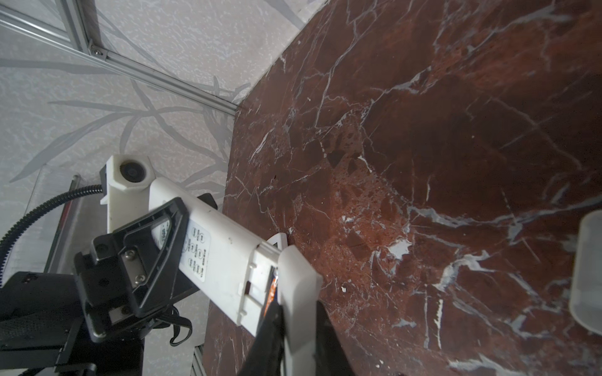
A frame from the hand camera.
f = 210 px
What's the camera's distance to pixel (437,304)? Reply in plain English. Pixel (437,304) has a depth from the camera of 6.3 in.
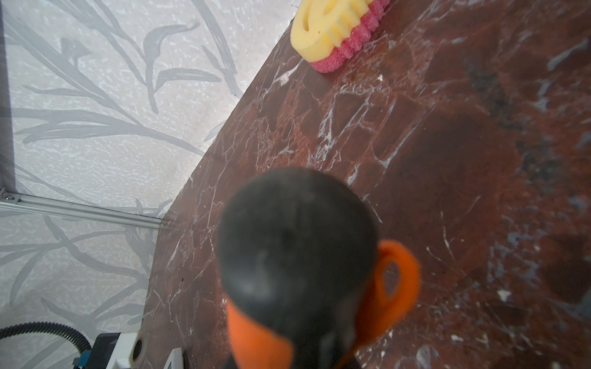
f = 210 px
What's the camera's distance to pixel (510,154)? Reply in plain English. Pixel (510,154) has a depth from the camera of 4.2 in.
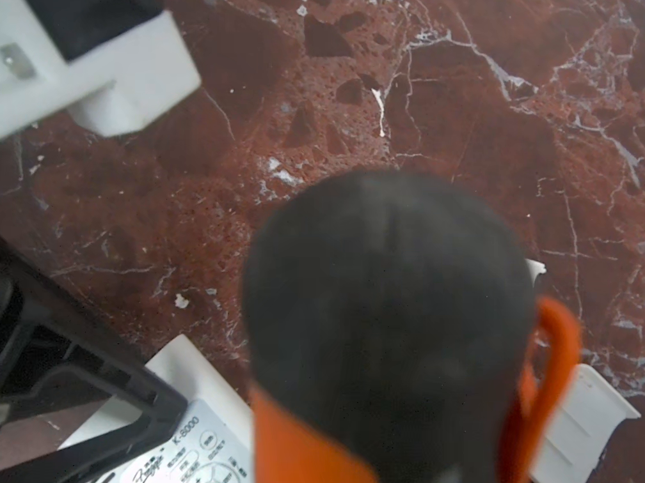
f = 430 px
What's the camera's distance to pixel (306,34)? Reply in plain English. Pixel (306,34) has a depth from the camera of 9.3 in.
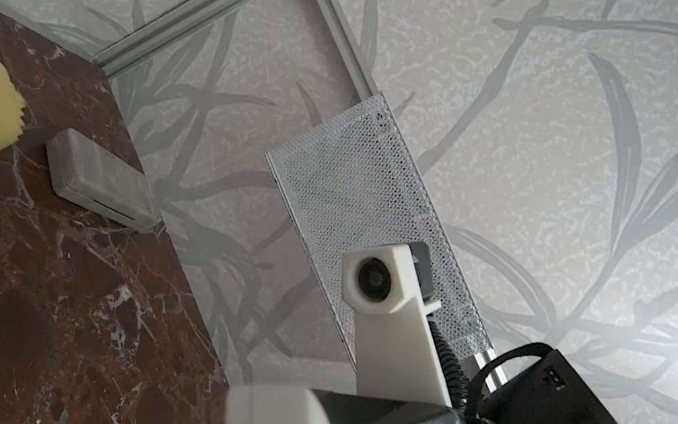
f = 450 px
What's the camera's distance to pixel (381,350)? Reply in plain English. Pixel (381,350) has a depth from the camera of 9.4 in.
